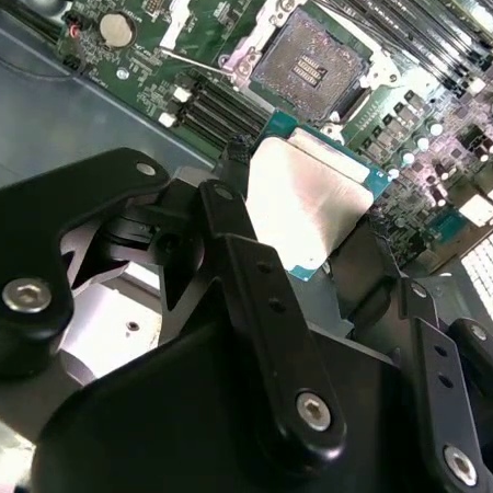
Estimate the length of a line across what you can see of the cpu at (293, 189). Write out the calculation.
Real size: about 4.3 cm
Endpoints: (251, 156), (349, 233)
Size in pixels = sqrt((349 - 251)^2 + (233 - 156)^2) = 125 px
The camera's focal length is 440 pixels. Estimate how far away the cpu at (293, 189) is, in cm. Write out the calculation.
Depth = focal length * real size / size in pixels = 440 * 4.3 / 125 = 15.1 cm
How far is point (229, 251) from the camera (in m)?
0.086
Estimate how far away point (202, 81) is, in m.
0.287
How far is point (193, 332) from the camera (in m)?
0.076
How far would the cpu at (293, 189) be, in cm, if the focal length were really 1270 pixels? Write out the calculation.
Depth = focal length * real size / size in pixels = 1270 * 4.3 / 125 = 43.7 cm
